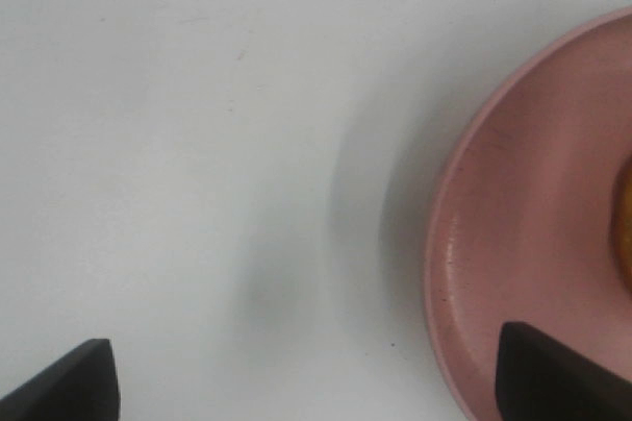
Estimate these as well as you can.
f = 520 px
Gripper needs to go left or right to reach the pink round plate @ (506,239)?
right

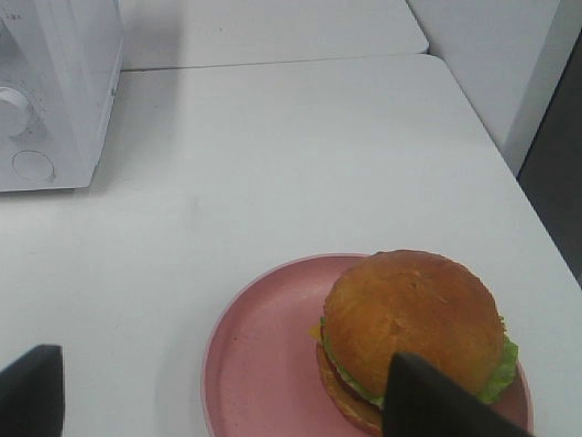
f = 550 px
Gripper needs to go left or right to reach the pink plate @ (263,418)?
right

